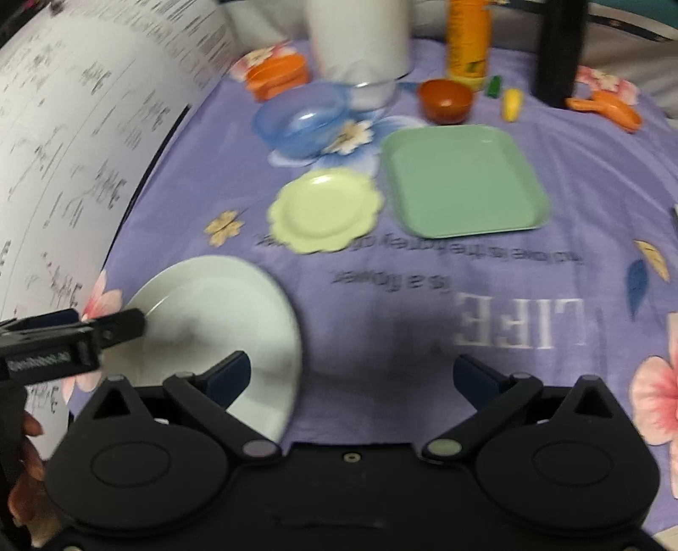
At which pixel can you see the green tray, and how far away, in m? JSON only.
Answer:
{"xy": [462, 182], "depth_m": 0.265}

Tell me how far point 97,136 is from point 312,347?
39.5 cm

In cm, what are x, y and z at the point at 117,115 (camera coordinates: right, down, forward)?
(-32.2, -22.7, 30.0)

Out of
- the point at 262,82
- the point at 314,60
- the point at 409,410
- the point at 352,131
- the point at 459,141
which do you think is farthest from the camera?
the point at 314,60

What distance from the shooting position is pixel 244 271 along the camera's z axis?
0.762 feet

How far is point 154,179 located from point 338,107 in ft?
0.82

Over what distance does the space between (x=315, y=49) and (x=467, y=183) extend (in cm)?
30.0

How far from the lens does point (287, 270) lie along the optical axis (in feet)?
0.81

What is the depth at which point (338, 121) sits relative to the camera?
0.905 ft

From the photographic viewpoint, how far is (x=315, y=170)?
289mm

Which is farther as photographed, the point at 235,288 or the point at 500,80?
the point at 500,80

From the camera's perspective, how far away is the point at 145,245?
0.29 meters

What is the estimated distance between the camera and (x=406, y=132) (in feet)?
0.97

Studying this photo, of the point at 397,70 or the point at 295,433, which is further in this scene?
the point at 397,70

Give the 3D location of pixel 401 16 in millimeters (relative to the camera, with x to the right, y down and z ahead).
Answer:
(66, -343, 300)

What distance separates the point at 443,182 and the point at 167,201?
0.997ft

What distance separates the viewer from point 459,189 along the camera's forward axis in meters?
0.26

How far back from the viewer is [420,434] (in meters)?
0.18
